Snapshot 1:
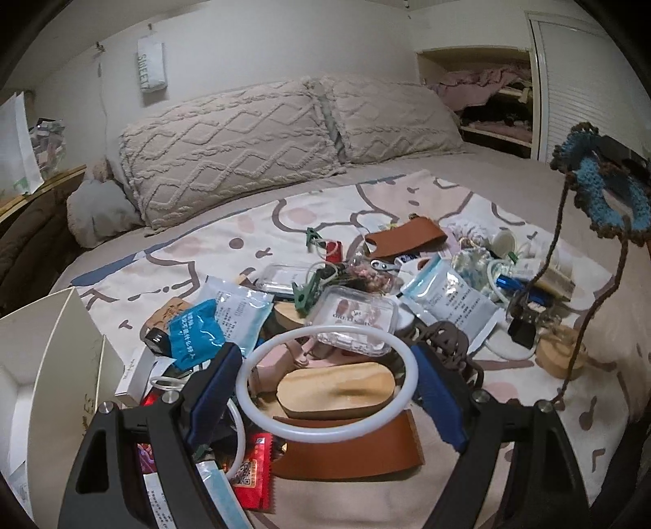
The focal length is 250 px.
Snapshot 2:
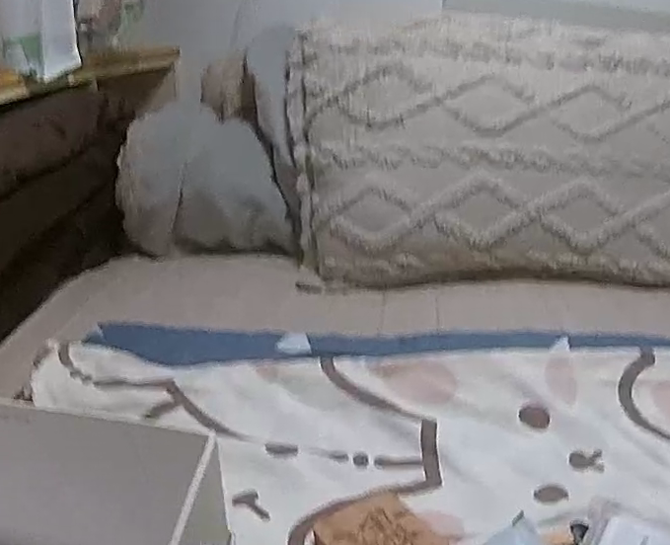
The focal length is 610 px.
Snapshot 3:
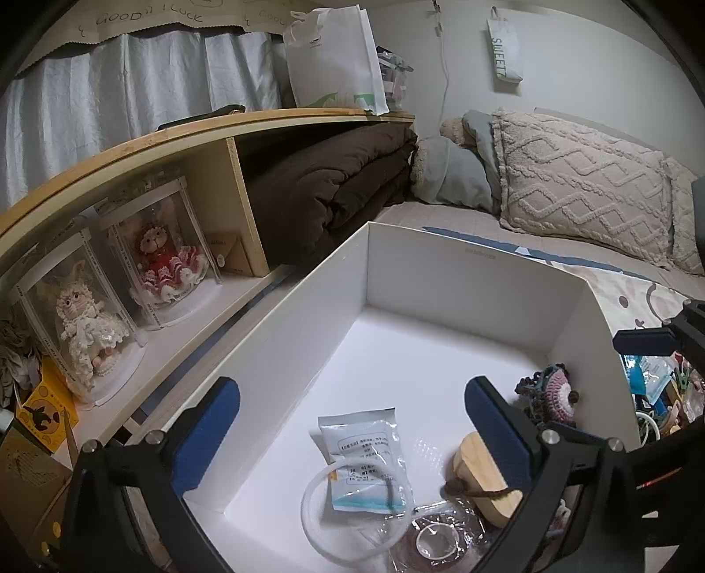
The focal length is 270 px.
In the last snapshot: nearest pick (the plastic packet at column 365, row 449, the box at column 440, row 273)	plastic packet
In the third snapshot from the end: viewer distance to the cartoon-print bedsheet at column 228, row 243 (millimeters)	406
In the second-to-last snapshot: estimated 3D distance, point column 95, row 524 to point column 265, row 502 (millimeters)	134
